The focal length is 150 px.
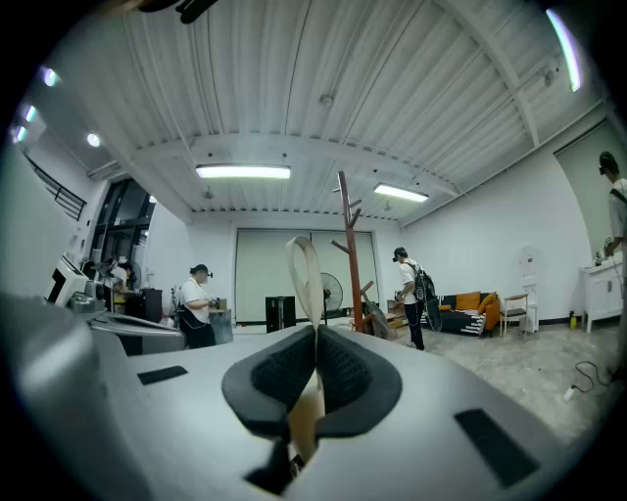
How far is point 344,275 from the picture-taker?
15.008 feet

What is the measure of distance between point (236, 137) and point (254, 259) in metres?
3.036

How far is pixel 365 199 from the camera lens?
3.794m

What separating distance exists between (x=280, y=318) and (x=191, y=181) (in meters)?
3.338

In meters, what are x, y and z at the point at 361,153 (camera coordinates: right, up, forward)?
(0.748, 1.664, 2.145)

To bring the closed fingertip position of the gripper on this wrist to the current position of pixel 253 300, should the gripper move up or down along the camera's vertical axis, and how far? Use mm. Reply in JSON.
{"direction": "down", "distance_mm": 1266}

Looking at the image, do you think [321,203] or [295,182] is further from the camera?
[321,203]

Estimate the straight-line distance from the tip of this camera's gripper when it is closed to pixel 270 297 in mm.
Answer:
3064

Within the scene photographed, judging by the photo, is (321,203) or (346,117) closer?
(346,117)

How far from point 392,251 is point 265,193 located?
14.544ft

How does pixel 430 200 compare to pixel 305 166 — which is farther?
pixel 430 200

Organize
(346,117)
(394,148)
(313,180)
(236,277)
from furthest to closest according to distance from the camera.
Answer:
(236,277)
(313,180)
(394,148)
(346,117)

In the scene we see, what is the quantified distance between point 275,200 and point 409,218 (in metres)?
4.497

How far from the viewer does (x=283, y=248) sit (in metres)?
4.266

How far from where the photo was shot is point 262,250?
4.088 metres

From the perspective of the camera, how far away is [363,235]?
5063 millimetres

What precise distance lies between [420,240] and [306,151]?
4611 millimetres

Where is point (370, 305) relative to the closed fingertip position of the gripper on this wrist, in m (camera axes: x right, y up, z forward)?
(0.268, -0.200, 0.556)

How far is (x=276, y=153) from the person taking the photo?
7.051 feet

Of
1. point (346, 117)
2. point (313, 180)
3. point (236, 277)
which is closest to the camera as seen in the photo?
point (346, 117)

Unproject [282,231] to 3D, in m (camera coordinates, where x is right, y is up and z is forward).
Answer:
(-0.999, 0.641, 4.349)

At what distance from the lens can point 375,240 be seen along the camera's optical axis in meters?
4.883

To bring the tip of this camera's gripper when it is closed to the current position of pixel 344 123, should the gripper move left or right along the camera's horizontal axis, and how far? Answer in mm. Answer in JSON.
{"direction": "right", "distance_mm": 410}

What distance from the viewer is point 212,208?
11.646ft

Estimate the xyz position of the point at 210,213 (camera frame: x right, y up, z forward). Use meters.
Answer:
(-3.051, 1.128, 3.678)

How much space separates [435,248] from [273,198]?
492.3 cm

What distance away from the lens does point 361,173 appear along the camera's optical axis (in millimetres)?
2775
